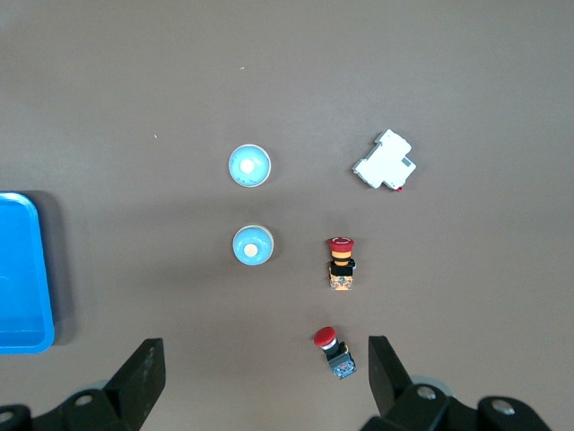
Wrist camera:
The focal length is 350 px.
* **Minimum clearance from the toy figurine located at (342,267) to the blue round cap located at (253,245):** 3.3 inches
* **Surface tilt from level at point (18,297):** 0 deg
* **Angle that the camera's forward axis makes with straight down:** 9 deg
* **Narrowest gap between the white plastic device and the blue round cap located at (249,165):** 4.7 inches
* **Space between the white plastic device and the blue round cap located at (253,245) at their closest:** 6.0 inches
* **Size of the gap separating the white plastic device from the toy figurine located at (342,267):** 3.3 inches
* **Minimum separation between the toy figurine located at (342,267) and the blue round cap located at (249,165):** 5.3 inches
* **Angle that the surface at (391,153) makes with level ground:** 0 deg
